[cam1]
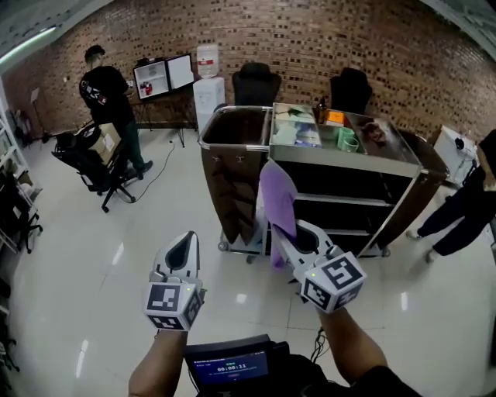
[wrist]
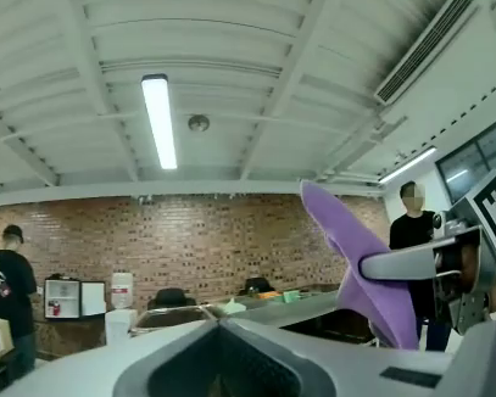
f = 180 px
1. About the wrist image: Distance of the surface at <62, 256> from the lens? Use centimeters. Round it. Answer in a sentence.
The camera is 249 centimeters from the surface at <62, 256>.
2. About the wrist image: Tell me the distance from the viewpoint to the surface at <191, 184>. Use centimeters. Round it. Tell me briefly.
Estimated at 373 centimeters.
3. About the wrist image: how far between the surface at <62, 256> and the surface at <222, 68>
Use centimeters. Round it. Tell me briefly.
Looks like 434 centimeters.
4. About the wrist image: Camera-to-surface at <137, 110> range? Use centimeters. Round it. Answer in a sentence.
It's 234 centimeters away.
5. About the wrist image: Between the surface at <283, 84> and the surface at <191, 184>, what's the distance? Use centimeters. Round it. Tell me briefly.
Roughly 251 centimeters.
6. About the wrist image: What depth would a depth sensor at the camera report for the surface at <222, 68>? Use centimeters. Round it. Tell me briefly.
Depth: 209 centimeters.
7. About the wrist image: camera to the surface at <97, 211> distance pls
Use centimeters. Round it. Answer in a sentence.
I'd estimate 306 centimeters.
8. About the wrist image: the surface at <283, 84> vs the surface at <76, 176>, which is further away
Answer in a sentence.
The surface at <76, 176> sits farther back.
